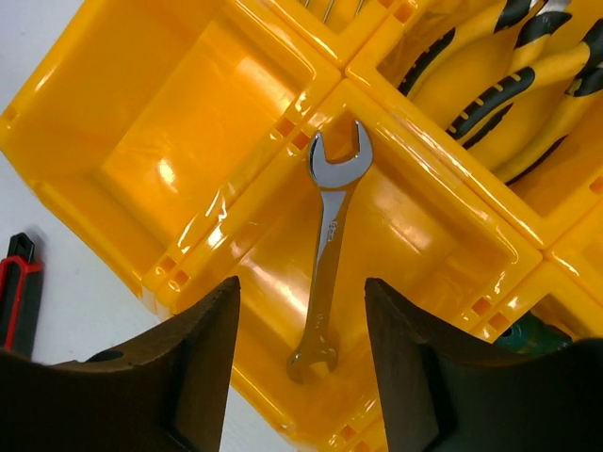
Which way should the end effector shift to line up with the silver wrench at pixel x=329, y=246, left or right? Tell me briefly.

Confirmed: right.

